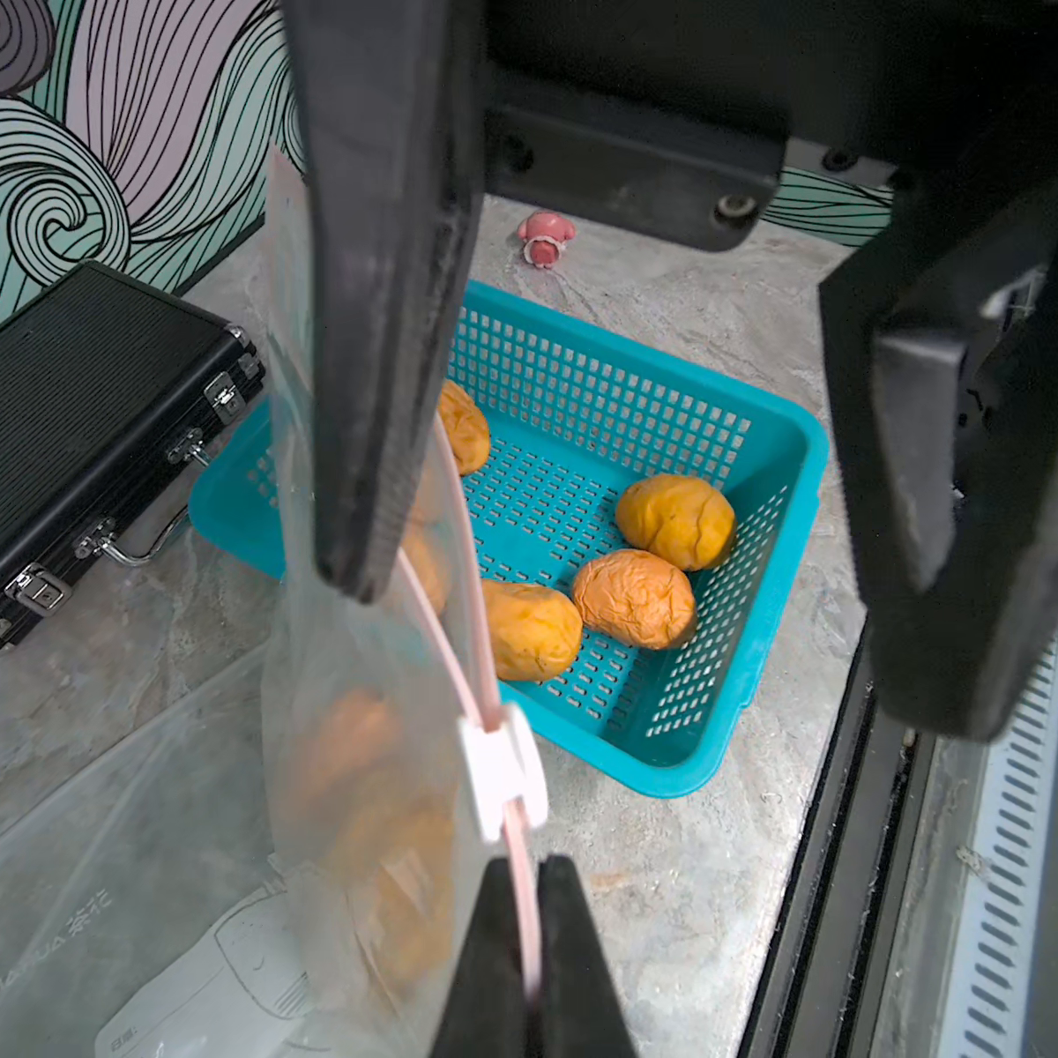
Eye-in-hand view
From the camera, how far is the potato at (636, 604)?
1) 0.39 m 2) 0.23 m
1
How wide is the potato at (636, 604), so I know how far to open the claw?
1) 0.06 m 2) 0.04 m
1
